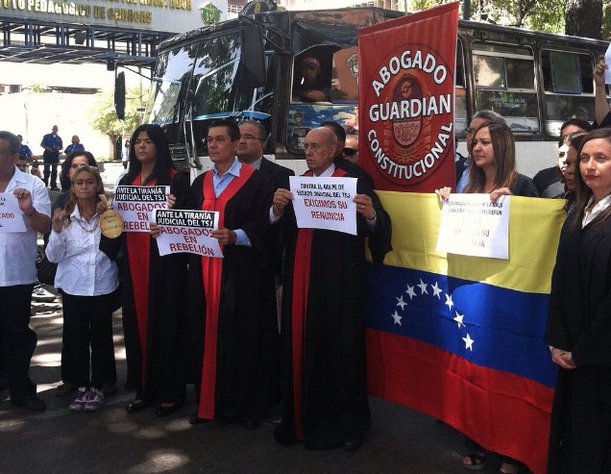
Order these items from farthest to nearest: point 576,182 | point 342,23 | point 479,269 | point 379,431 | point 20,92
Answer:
point 20,92, point 342,23, point 379,431, point 479,269, point 576,182

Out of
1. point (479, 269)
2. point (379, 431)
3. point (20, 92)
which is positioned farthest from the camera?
point (20, 92)

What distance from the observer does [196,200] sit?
5.38m

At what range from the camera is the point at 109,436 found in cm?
514

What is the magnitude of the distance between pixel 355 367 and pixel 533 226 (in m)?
1.42

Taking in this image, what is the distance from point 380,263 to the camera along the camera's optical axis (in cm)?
496

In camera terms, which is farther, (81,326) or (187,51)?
(187,51)

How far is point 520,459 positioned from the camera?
423 cm

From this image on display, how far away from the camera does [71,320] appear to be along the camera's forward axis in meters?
5.68

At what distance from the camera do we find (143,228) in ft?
18.1

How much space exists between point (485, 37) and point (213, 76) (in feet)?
11.0

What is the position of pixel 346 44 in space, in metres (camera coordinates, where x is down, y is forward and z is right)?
(-1.90, 7.99, 0.40)

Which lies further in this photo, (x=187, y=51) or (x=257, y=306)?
(x=187, y=51)

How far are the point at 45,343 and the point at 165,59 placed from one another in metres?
3.59

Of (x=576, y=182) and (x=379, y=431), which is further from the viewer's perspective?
(x=379, y=431)

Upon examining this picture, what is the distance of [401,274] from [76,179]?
7.71 ft

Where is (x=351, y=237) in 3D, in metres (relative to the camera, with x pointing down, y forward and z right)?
(0.00, 4.82, 0.27)

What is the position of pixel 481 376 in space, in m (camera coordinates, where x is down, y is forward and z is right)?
(0.76, 4.44, 0.97)

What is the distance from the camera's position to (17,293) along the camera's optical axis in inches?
223

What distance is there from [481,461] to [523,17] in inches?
617

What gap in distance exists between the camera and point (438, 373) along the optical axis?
4.78 meters

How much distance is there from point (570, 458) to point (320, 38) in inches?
209

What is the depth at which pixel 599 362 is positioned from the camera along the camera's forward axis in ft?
11.2
